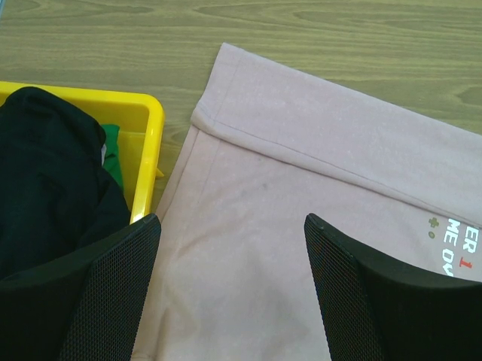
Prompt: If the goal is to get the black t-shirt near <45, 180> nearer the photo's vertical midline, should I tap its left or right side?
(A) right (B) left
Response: B

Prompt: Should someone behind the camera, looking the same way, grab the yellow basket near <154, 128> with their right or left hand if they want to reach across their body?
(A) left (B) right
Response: B

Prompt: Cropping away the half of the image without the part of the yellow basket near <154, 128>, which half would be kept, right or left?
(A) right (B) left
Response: B

